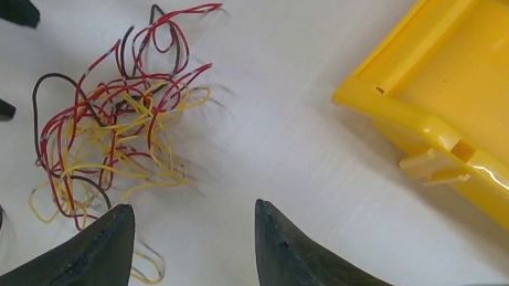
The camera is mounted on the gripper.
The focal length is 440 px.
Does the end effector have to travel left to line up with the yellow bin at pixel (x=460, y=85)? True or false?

False

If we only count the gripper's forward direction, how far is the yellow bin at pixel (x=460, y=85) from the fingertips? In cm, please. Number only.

10

